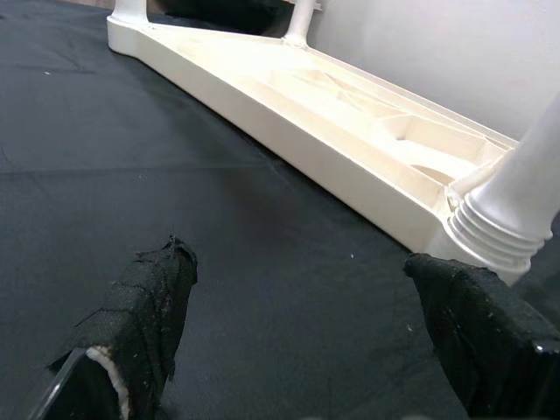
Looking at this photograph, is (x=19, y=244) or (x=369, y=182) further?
(x=369, y=182)

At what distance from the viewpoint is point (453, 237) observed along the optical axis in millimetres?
199

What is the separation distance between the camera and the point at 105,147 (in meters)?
0.229

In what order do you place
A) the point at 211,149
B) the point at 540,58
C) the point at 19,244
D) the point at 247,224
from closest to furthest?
the point at 19,244 → the point at 247,224 → the point at 211,149 → the point at 540,58

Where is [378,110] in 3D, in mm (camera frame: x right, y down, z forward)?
(106, -111, 393)

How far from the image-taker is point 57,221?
0.168 meters

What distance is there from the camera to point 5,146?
8.04 inches

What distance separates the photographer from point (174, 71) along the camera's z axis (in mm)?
337

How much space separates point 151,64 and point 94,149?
17.5cm

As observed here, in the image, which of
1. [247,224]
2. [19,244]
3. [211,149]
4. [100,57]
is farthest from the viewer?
[100,57]

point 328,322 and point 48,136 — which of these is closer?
point 328,322

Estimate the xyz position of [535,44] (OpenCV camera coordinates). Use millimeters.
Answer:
(344, -228, 479)

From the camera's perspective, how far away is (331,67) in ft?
1.753

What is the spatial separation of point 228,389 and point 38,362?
0.210ft

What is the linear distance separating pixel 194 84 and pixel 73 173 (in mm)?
159

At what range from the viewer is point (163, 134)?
0.261 metres

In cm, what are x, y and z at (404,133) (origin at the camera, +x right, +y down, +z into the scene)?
(13.3, -8.5, 38.6)

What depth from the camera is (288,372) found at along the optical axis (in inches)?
5.34

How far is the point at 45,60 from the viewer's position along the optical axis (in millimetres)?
318

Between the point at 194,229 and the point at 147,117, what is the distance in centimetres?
13.4

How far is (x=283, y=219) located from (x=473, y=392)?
0.150 metres

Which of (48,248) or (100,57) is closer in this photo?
(48,248)

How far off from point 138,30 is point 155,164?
22.5 centimetres
